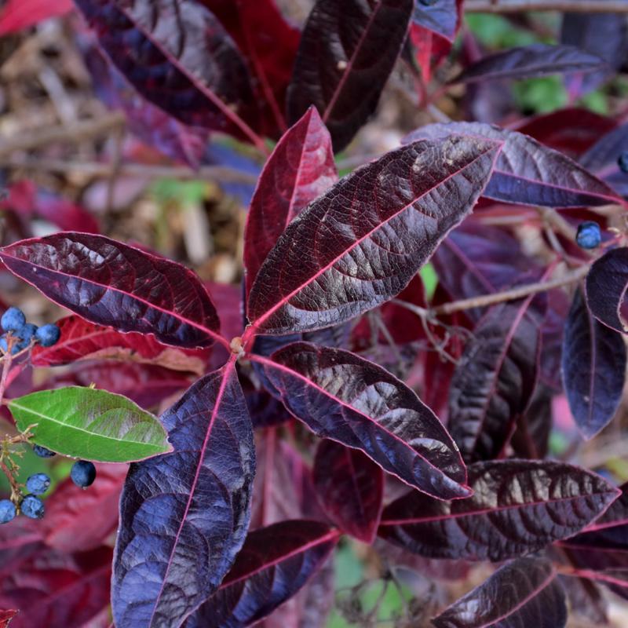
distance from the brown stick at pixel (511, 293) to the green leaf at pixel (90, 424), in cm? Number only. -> 17
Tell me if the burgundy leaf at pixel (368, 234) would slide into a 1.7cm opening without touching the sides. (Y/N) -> N
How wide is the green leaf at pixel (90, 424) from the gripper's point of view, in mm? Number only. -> 20
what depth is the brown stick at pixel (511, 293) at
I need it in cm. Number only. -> 39
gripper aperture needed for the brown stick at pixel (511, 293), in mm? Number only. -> 4
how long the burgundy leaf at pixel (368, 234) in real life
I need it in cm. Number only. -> 9
